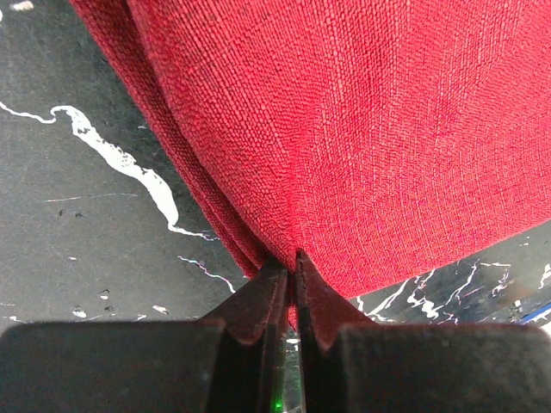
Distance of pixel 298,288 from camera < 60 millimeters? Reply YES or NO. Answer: NO
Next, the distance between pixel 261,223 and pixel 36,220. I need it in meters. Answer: 0.063
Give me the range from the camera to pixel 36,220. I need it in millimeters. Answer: 106
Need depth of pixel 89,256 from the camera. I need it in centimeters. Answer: 12.1
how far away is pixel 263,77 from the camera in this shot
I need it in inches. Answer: 3.6
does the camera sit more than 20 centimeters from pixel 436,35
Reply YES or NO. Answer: NO
